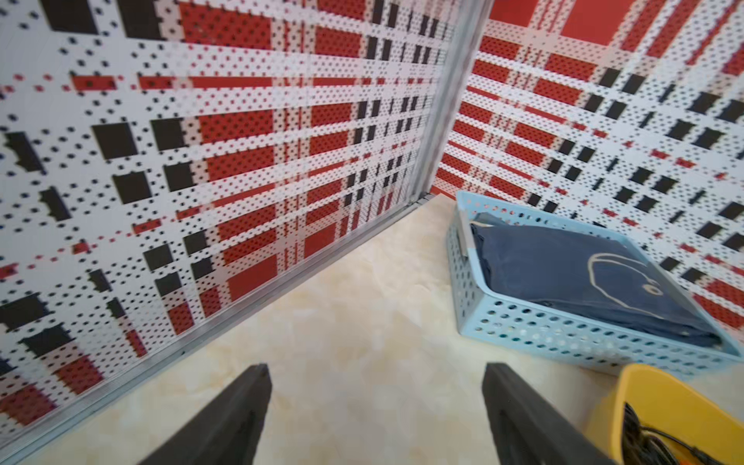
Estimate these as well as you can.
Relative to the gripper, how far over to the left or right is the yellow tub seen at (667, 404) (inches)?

From here, 11 inches right.

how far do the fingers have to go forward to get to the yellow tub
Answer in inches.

4 inches along the approach axis.

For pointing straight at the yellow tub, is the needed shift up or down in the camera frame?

Down, in the camera frame.

